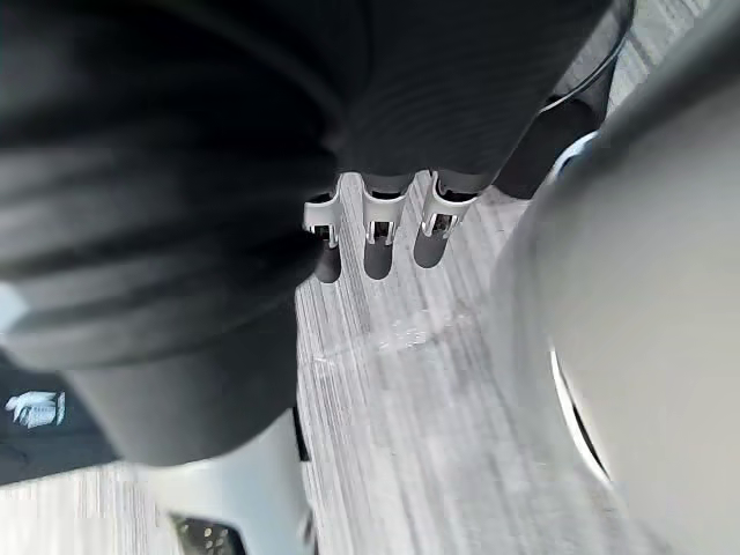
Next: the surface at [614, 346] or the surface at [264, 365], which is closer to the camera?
The surface at [264, 365]
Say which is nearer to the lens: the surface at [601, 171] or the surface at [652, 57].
The surface at [601, 171]
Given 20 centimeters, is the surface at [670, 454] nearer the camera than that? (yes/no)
Yes
